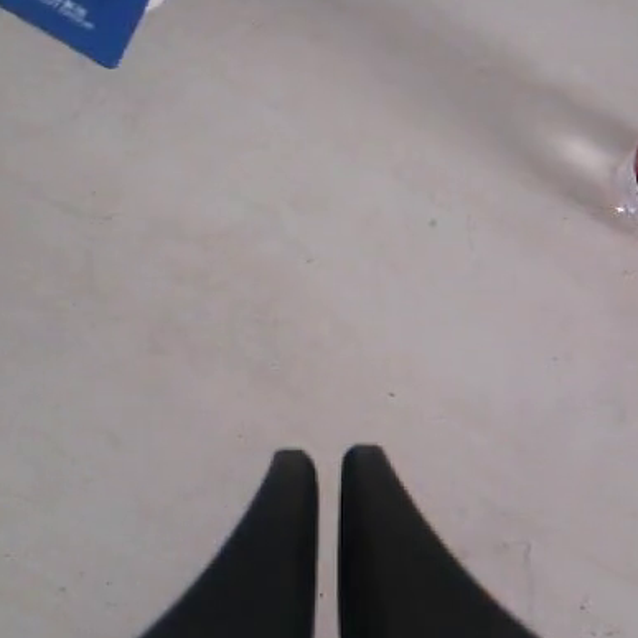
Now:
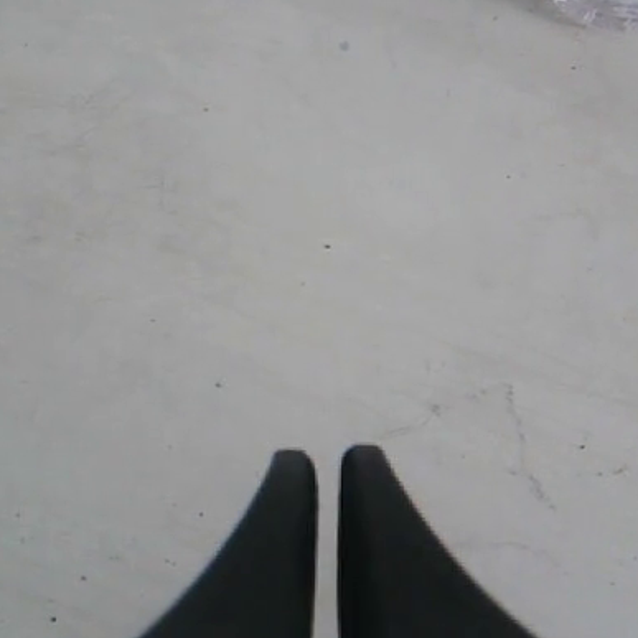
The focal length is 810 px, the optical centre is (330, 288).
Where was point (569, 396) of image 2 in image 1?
[579, 563]
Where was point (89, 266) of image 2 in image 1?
[196, 380]
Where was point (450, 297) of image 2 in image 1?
[490, 457]
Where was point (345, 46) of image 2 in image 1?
[433, 223]
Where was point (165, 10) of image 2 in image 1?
[289, 170]
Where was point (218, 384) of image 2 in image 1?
hidden
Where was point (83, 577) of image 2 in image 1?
out of view
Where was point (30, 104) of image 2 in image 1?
[169, 235]
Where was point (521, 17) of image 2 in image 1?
[587, 220]
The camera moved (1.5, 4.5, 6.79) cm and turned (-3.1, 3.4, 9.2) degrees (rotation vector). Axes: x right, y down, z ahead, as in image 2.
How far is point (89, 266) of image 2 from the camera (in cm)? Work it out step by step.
Same point in image 1: (196, 380)
Lens distortion: small
Corrected for the turn = (196, 380) rotated by (3.1, -3.4, -9.2) degrees = (160, 361)
Disparity in y = 361 - 266 = 95 px
Pixels from centre = 361 - 288 = 73 px
Depth = (focal length * move down - pixels from centre * move ahead) / disparity = (810 * 4.5 - 73 * 6.79) / 95 = (3645 - 495.67) / 95 = 3149.33 / 95 = 33.2 cm
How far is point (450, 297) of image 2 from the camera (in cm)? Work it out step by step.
Same point in image 1: (490, 457)
Lens distortion: small
Corrected for the turn = (490, 457) rotated by (3.1, -3.4, -9.2) degrees = (460, 387)
Disparity in y = 387 - 297 = 90 px
Pixels from centre = 387 - 288 = 99 px
Depth = (focal length * move down - pixels from centre * move ahead) / disparity = (810 * 4.5 - 99 * 6.79) / 90 = (3645 - 672.21) / 90 = 2972.79 / 90 = 33.0 cm
